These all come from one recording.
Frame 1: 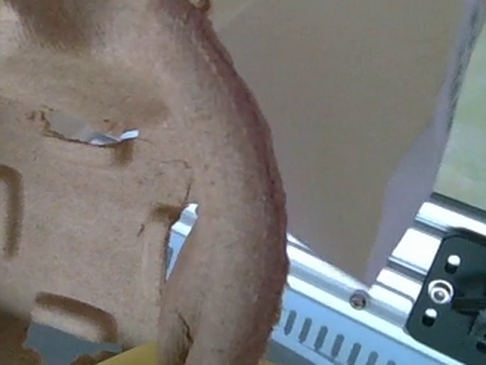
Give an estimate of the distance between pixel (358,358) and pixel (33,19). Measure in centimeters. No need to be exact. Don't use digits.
Thirty-six centimetres
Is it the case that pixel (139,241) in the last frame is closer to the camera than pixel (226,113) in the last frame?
No
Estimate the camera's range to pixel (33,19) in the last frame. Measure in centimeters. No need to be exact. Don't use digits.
Six centimetres
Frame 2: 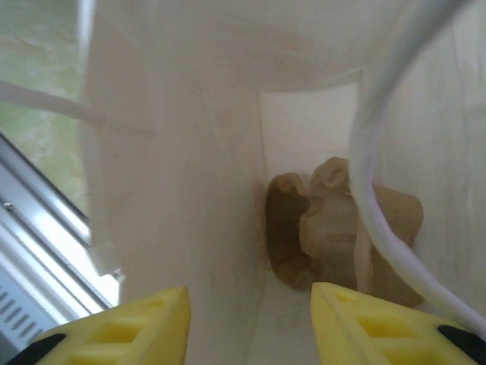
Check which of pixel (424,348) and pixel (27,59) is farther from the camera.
Pixel (27,59)
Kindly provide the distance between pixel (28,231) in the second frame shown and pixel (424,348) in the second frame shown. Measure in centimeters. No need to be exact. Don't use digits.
Thirty-nine centimetres
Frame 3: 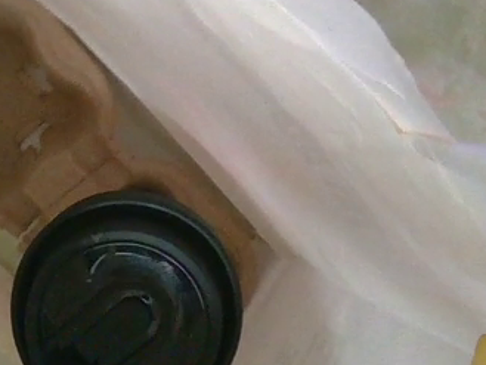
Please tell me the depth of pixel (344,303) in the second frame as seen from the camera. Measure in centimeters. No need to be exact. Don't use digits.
Seven centimetres
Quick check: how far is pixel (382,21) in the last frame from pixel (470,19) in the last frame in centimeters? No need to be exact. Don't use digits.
Seven centimetres
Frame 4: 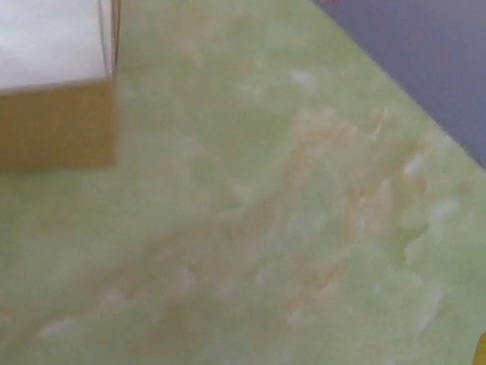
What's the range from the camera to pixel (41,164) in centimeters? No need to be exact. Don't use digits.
Twenty-four centimetres
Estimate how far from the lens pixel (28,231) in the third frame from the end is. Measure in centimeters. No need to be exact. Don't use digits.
Thirty-three centimetres
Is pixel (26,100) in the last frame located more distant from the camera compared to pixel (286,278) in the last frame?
No
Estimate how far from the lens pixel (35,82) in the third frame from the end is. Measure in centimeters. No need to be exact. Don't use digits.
Thirty-seven centimetres
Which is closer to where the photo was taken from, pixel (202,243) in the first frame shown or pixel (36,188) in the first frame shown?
Pixel (202,243) in the first frame shown
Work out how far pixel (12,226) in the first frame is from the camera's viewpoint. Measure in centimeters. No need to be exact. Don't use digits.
Twelve centimetres
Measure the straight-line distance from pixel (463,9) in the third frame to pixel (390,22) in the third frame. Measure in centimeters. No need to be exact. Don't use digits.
Six centimetres
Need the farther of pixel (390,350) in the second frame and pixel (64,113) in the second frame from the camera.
Pixel (64,113) in the second frame
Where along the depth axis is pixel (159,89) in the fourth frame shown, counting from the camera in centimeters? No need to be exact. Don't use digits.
Twenty-eight centimetres
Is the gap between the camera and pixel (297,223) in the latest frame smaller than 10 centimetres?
No
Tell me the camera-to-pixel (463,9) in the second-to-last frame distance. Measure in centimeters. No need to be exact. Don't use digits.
Forty-one centimetres
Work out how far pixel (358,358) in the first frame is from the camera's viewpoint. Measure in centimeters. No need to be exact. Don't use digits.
Thirty-nine centimetres
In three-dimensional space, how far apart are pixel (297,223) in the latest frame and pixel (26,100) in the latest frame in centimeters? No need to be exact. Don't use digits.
Thirteen centimetres
